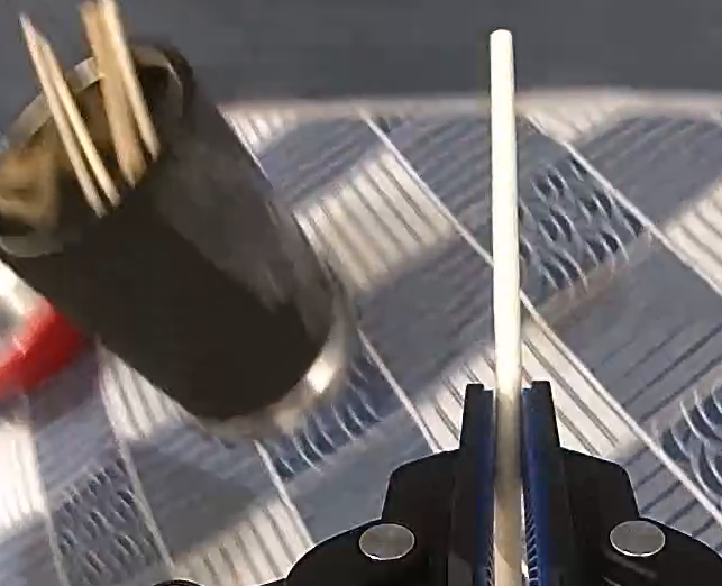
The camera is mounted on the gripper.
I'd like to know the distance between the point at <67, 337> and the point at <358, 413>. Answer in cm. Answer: My estimate is 19.4 centimetres.
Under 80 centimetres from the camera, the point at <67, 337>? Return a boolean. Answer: true
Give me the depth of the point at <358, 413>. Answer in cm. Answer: Approximately 33.0 centimetres.
